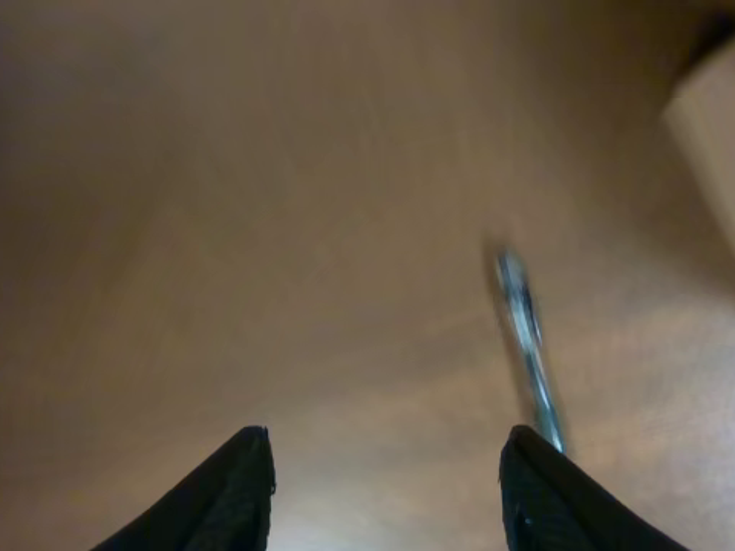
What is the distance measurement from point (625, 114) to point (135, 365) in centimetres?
32.1

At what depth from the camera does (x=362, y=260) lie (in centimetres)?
28.5

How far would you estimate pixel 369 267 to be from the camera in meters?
0.284

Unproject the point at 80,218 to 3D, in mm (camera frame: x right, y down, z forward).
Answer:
(-183, -37, 326)

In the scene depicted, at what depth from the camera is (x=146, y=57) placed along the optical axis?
314mm

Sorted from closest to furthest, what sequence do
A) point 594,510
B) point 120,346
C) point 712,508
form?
1. point 594,510
2. point 712,508
3. point 120,346

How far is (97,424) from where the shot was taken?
327 millimetres

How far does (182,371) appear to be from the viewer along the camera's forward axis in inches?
12.29

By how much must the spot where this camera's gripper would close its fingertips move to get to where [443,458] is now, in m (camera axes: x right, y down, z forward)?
(0.038, 0.069, 0.182)

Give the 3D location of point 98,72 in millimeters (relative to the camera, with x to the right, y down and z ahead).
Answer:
(-169, -128, 321)

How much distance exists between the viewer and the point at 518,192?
0.264 meters

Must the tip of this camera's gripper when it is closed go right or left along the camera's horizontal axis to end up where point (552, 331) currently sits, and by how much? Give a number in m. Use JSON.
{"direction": "right", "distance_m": 0.095}

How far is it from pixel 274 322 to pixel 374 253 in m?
0.072

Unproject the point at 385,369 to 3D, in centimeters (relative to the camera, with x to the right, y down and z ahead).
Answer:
(1.0, 5.3, 28.3)

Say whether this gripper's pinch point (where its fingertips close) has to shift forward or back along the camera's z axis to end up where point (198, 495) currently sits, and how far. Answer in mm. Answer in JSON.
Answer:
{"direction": "back", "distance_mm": 28}

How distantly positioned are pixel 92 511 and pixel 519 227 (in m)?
0.323

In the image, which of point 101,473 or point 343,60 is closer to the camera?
point 343,60

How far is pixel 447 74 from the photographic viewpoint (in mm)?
271

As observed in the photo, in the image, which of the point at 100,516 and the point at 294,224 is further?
the point at 100,516

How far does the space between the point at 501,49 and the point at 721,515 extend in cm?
27.1

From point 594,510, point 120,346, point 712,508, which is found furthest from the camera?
point 120,346

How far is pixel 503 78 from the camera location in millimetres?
264

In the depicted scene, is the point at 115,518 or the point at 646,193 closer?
the point at 646,193

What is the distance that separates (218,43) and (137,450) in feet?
0.842

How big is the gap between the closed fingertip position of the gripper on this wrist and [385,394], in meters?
0.191

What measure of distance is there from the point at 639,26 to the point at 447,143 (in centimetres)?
11.4

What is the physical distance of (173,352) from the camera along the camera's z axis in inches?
12.33
